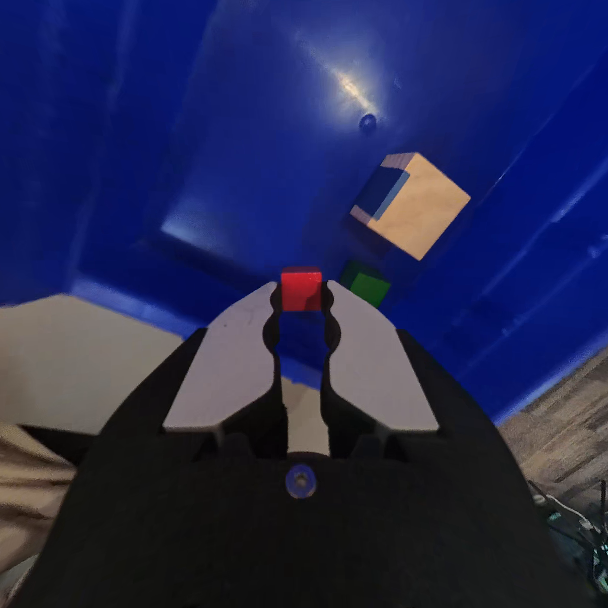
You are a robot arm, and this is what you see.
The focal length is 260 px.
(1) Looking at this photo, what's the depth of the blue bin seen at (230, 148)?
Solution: The depth is 14.7 cm.
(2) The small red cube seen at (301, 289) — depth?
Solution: That's 12.9 cm.
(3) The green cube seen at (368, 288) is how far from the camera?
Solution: Its depth is about 16.7 cm.
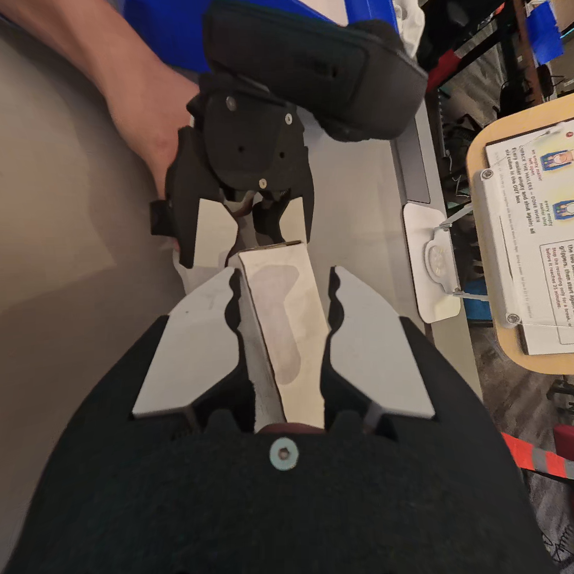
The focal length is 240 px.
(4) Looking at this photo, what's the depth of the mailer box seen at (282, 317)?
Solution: The depth is 14.8 cm.
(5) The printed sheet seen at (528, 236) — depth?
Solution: That's 30.9 cm.
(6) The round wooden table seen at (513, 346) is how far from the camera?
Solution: Its depth is about 32.1 cm.
